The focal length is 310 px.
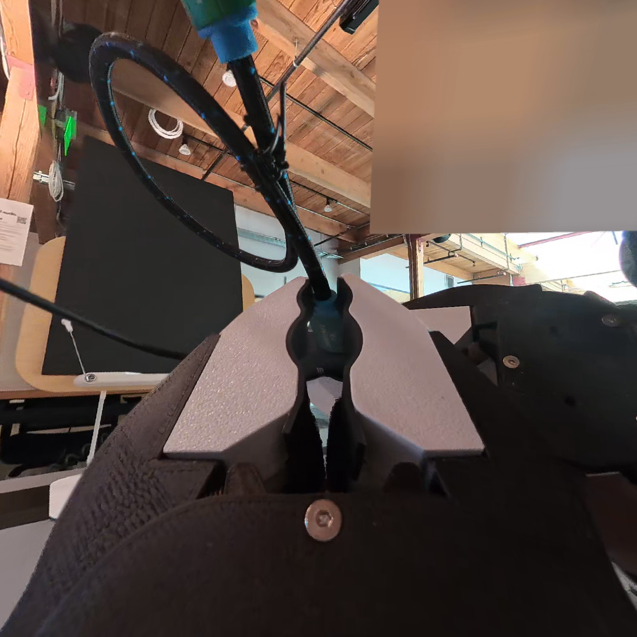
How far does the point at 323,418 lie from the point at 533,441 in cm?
27.1

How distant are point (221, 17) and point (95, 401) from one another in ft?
6.23

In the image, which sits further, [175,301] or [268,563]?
[175,301]

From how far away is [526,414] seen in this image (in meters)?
0.12

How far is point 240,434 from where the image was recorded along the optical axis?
0.07m

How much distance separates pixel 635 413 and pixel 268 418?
124 mm

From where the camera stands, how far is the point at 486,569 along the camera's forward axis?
0.04 m

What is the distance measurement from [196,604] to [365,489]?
10.3 centimetres

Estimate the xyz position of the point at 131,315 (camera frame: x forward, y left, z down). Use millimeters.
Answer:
(497, 291, -6)

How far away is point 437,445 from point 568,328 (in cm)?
10.4

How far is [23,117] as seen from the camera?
2.17 metres

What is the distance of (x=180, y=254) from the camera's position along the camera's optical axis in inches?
23.25

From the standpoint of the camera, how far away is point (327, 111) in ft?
10.56

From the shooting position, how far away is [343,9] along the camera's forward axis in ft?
5.95

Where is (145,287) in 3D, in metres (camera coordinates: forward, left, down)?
(0.526, 0.286, -0.053)

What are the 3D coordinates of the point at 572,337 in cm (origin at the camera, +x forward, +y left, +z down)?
(12.5, -10.4, 0.7)

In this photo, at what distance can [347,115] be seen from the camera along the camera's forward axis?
323.8cm

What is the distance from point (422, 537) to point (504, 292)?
0.14 m

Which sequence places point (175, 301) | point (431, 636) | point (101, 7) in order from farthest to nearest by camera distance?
point (101, 7)
point (175, 301)
point (431, 636)

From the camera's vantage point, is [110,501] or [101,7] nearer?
[110,501]

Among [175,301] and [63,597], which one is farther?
[175,301]

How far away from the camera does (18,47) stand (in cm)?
203.3

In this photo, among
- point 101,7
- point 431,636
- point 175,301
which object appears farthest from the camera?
point 101,7
